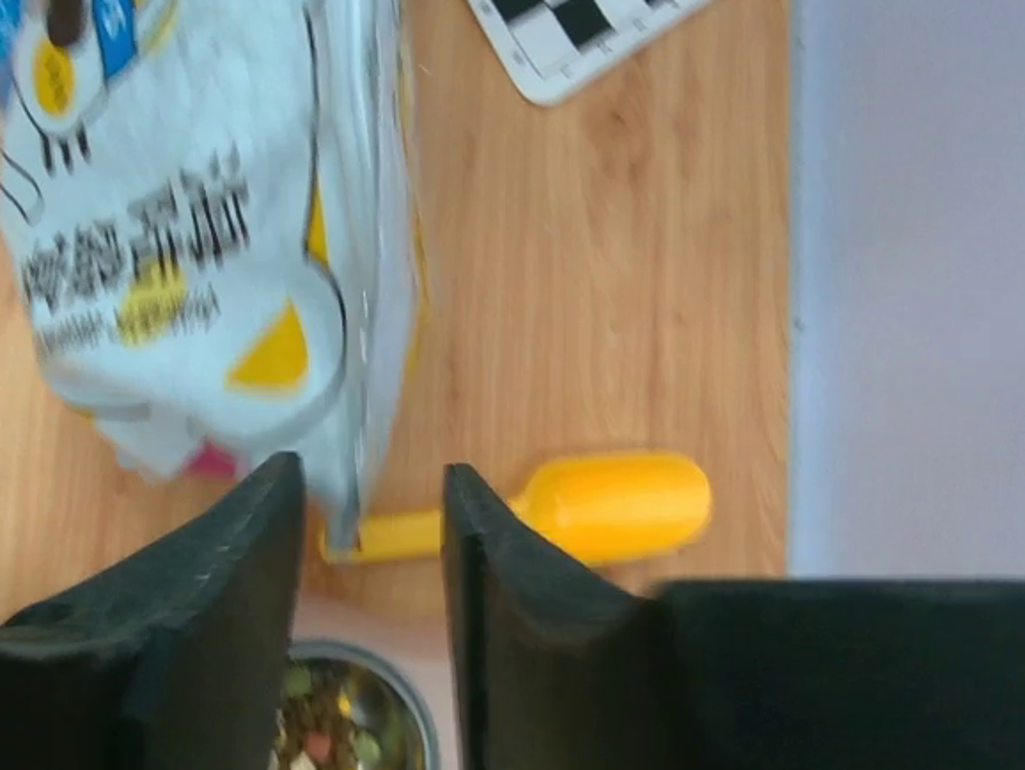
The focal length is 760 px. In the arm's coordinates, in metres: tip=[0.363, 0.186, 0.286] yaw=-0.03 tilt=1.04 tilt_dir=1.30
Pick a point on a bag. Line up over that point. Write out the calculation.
Bag: pixel (201, 78)
Where the gripper would land: (200, 475)
Gap right in the picture ≈ -0.031 m
Gap up in the picture ≈ 0.097 m
Picture right, in the arm's axes = (cos(yaw), sin(yaw)) = (cos(-0.03), sin(-0.03)) = (1.000, -0.030)
Picture up, in the arm's axes = (-sin(yaw), cos(yaw)) = (0.030, 1.000)
Move = gap right × picture right + gap up × picture up = -0.031 × (1.000, -0.030) + 0.097 × (0.030, 1.000) = (-0.028, 0.098) m
Target = tip + move = (0.363, 0.186) + (-0.028, 0.098) = (0.335, 0.284) m
Length of the move = √((-0.028)² + 0.098²) = 0.102 m
Already lined up (within 0.02 m)? 0.102 ≥ 0.02, so no
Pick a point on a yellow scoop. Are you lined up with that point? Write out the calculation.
Yellow scoop: pixel (614, 504)
Where the gripper would land: (200, 475)
Gap right in the picture ≈ 0.222 m
Gap up in the picture ≈ -0.017 m
Picture right, in the arm's axes = (cos(yaw), sin(yaw)) = (cos(-0.03), sin(-0.03)) = (1.000, -0.030)
Picture up, in the arm's axes = (-sin(yaw), cos(yaw)) = (0.030, 1.000)
Move = gap right × picture right + gap up × picture up = 0.222 × (1.000, -0.030) + (-0.017) × (0.030, 1.000) = (0.221, -0.024) m
Target = tip + move = (0.363, 0.186) + (0.221, -0.024) = (0.584, 0.162) m
Length of the move = √(0.221² + (-0.024)²) = 0.222 m
Lined up (within 0.02 m)? 0.222 ≥ 0.02, so no
